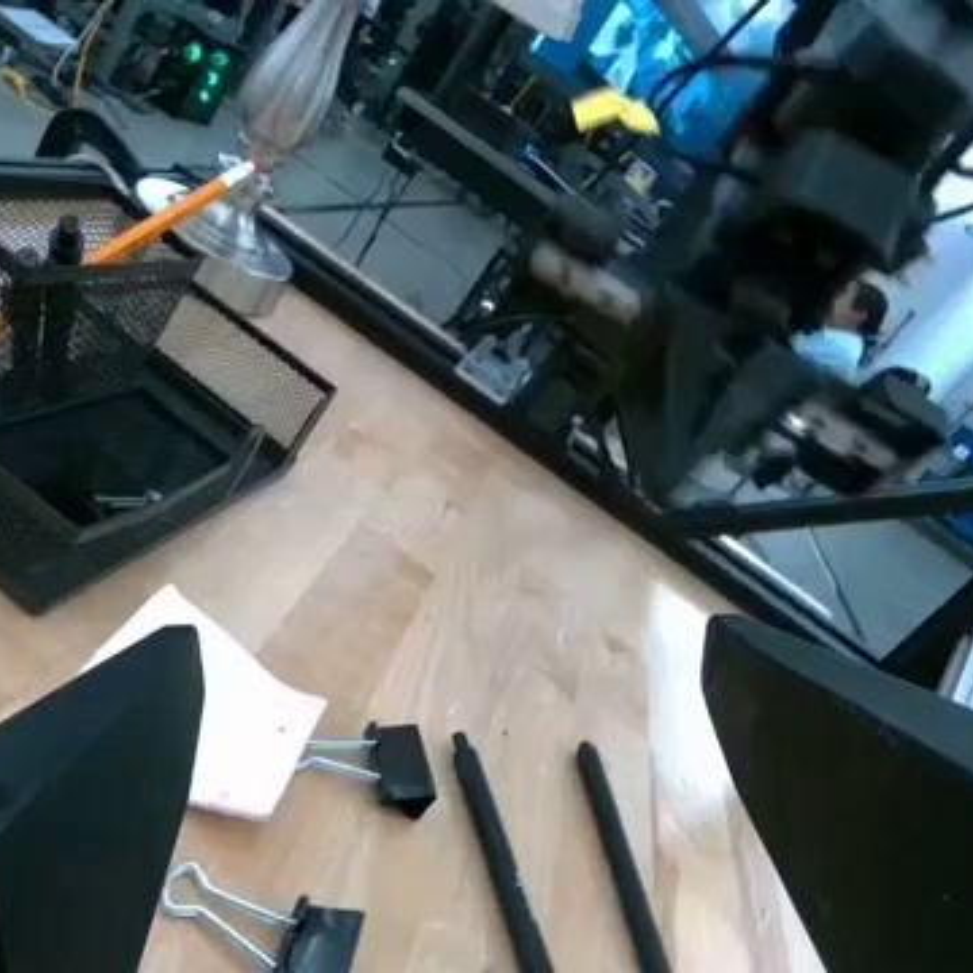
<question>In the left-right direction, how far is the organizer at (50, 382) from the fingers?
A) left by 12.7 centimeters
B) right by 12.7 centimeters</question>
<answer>A)</answer>
